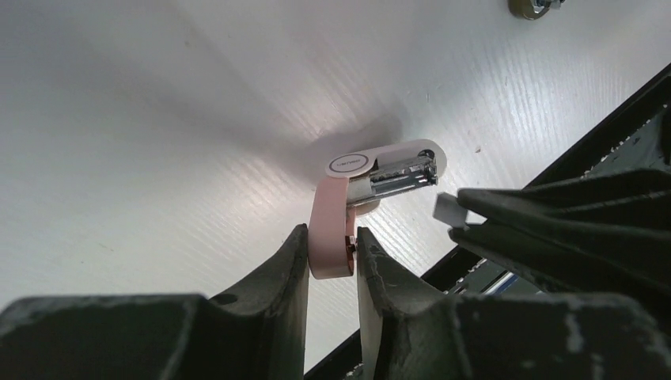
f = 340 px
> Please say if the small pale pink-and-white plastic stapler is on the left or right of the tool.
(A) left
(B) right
B
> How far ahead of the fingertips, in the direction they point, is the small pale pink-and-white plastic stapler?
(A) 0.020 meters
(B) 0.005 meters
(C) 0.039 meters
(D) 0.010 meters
C
